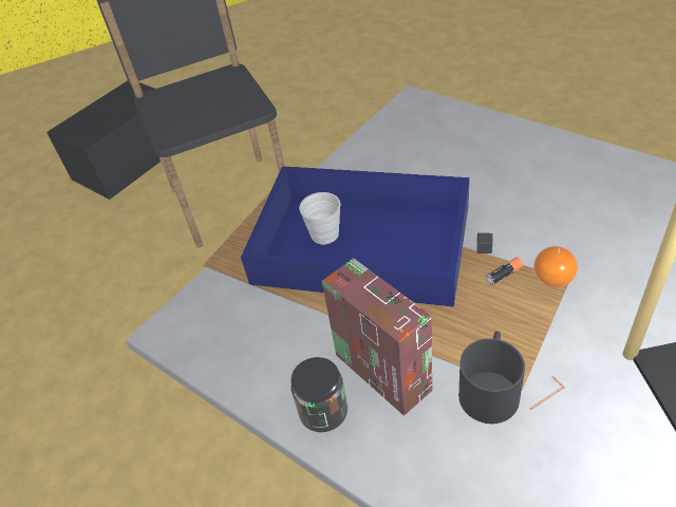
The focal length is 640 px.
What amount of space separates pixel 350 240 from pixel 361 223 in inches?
2.01

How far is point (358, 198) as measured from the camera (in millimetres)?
1325

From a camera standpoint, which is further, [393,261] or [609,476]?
[393,261]

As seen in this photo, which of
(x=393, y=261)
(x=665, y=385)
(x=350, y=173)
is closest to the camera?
(x=665, y=385)

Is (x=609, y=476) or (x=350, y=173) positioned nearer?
(x=609, y=476)

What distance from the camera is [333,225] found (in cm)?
122.1

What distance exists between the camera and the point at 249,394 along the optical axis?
104.2cm

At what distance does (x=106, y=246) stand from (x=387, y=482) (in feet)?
6.29

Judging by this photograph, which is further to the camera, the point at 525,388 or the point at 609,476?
the point at 525,388

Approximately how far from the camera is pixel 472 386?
35.79 inches

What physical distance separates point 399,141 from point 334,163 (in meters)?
0.16

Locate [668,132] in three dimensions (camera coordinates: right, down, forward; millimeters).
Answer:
(1346, -493, 2628)

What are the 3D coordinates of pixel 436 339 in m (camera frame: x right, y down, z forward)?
(0.165, 0.144, 1.075)

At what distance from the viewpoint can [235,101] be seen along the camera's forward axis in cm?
229.4

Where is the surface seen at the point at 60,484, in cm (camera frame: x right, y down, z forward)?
(-79.3, 66.0, 184.3)

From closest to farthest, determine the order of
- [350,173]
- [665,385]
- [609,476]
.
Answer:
[609,476] → [665,385] → [350,173]

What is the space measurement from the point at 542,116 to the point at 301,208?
190.7 centimetres

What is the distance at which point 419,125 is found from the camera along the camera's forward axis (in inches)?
59.05

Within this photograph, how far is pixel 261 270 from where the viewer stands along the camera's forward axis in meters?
1.17

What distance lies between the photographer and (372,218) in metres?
1.29

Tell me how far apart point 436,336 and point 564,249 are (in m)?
0.26

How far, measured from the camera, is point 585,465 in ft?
2.96

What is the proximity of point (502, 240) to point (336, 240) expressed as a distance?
31.6cm
